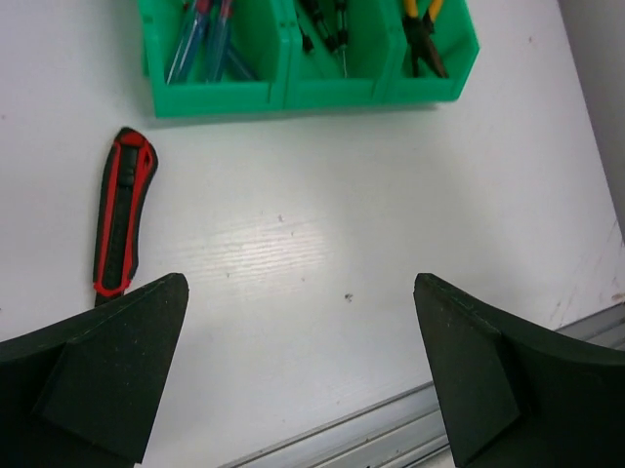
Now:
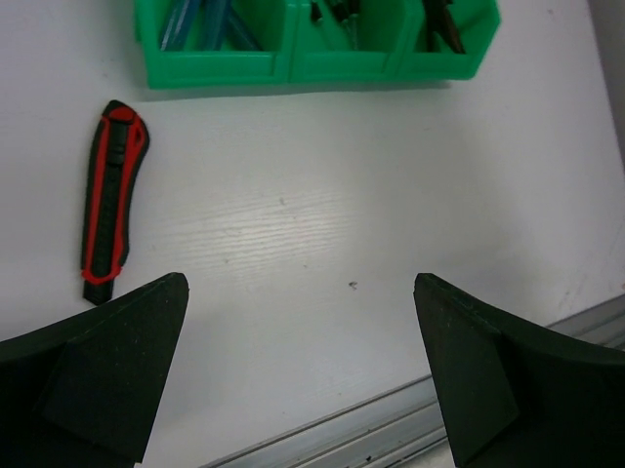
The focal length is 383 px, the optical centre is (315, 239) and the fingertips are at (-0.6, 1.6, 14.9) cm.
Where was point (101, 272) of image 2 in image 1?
[111, 285]
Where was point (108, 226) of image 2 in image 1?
[119, 242]
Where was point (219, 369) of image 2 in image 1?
[219, 378]
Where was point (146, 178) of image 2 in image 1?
[154, 198]
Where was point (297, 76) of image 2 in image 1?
[291, 103]
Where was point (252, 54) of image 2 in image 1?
[249, 84]
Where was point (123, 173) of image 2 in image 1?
[133, 192]
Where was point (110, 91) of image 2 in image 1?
[121, 119]
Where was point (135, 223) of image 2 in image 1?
[143, 240]
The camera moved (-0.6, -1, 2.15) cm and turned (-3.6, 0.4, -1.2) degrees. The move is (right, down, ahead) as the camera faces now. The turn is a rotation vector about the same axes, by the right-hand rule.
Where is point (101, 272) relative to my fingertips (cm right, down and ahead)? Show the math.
In image 1: (111, 285)
Lens distortion: small
Corrected for the turn = (111, 285) rotated by (3.6, -0.4, 1.2) degrees = (108, 257)
Disparity in y = 257 - 272 = -15 px
Pixels from centre = 257 - 239 = 18 px
Depth = (focal length * move down - pixels from centre * move ahead) / disparity = (383 * (-1) - 18 * 2.15) / (-15) = (-383 - 38.7) / (-15) = -421.7 / (-15) = 28.1 cm
Right of the camera ~ -15.9 cm
Down from the camera ~ 2.5 cm
From the fingertips = (right, down, depth) - fingertips = (-15.9, 2.5, 28.1) - (-0.6, 1.6, 14.9) = (-15.3, 0.9, 13.2) cm
Between the fingers? no
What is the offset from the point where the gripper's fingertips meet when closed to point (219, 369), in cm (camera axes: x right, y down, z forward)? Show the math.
In image 1: (219, 378)
Lens distortion: small
Corrected for the turn = (219, 378) rotated by (3.6, -0.4, 1.2) degrees = (216, 350)
Disparity in y = 350 - 369 = -19 px
Pixels from centre = 350 - 239 = 111 px
Depth = (focal length * move down - pixels from centre * move ahead) / disparity = (383 * (-1) - 111 * 2.15) / (-19) = (-383 - 238.65) / (-19) = -621.65 / (-19) = 32.7 cm
Right of the camera = (x - centre x) * depth / focal length = (219 - 315) * 32.7 / 383 = -8.2 cm
Down from the camera = (y - centre y) * depth / focal length = (369 - 239) * 32.7 / 383 = 11.1 cm
From the fingertips = (right, down, depth) - fingertips = (-8.2, 11.1, 32.7) - (-0.6, 1.6, 14.9) = (-7.6, 9.5, 17.8) cm
Between the fingers? no
